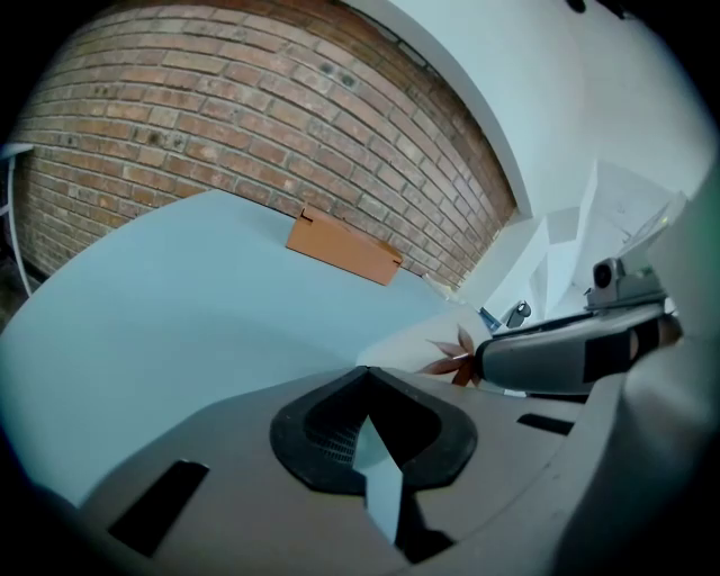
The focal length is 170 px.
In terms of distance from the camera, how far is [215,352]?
9.6 centimetres

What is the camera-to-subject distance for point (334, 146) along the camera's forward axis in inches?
15.51

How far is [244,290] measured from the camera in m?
0.159

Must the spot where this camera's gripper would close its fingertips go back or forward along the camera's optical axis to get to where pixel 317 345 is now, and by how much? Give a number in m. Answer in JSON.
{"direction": "forward", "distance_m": 0.048}

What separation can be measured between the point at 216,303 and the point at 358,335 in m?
0.157

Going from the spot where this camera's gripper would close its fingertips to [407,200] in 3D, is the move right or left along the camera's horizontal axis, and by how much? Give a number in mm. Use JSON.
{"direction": "right", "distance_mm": 158}

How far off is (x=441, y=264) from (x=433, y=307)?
41.2cm

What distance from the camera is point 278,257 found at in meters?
0.252

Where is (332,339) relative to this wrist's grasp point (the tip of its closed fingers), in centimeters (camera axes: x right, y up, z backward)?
(-3.9, -0.3, -6.7)

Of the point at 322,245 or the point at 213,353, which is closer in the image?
the point at 213,353

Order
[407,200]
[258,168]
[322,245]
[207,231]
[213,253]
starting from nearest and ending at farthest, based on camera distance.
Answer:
[213,253] → [207,231] → [322,245] → [258,168] → [407,200]

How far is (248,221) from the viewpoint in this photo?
0.964 ft

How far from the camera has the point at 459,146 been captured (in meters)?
0.481

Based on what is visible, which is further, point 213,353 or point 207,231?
point 207,231

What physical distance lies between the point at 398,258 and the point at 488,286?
2.579 ft

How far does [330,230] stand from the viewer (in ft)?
0.962

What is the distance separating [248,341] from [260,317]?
3.0cm

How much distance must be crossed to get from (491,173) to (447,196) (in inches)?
11.68

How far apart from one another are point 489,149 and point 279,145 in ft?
2.693

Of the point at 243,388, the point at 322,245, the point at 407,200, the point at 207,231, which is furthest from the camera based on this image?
the point at 407,200

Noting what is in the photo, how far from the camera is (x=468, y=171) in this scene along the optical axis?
0.552m

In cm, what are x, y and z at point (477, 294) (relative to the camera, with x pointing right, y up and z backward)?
(67.1, -4.4, -87.1)

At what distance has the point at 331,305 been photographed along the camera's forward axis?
8.90 inches

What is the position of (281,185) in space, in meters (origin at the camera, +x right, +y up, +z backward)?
(-0.225, 0.287, -0.410)

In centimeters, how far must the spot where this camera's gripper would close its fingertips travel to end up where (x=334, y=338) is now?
7.9

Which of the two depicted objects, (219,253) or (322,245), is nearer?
(219,253)

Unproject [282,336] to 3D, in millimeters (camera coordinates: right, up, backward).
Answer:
(-72, -46, -144)
